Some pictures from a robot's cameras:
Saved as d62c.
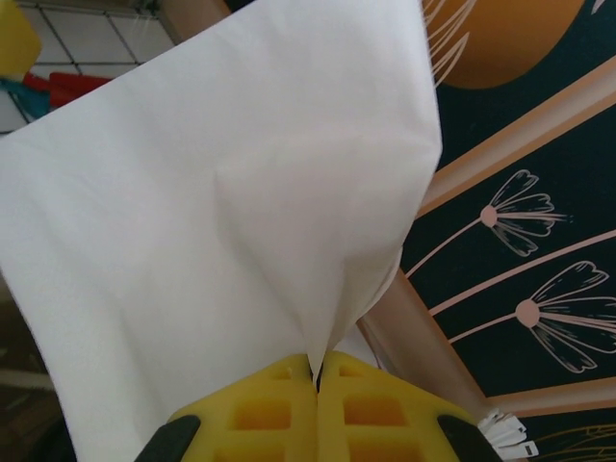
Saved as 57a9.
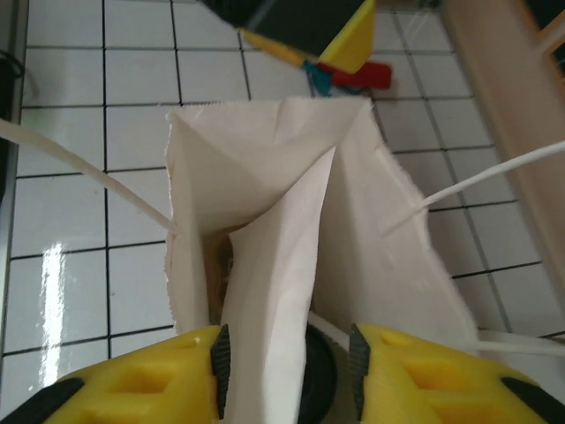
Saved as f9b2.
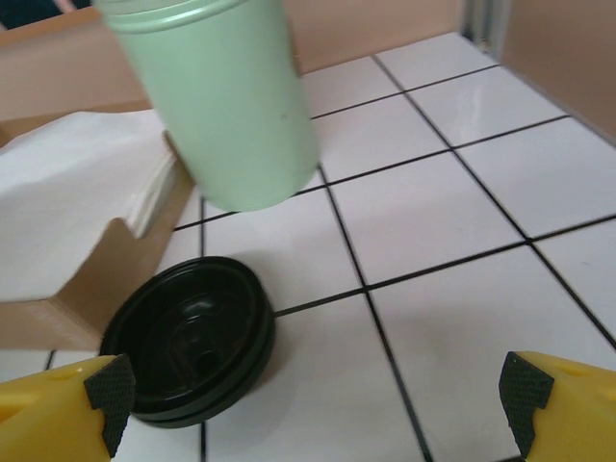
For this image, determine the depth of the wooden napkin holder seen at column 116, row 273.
I'd say 224 mm.

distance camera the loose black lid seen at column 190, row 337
Somewhere near 202 mm.

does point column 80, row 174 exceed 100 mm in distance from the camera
Yes

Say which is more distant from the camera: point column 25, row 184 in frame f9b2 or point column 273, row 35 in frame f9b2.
Point column 25, row 184 in frame f9b2.

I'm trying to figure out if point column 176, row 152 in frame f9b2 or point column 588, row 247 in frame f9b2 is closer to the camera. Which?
Point column 588, row 247 in frame f9b2 is the nearer one.

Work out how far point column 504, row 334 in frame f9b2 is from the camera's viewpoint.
That's 188 mm.

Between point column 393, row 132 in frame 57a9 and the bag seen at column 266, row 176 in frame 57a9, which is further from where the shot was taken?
It's point column 393, row 132 in frame 57a9.

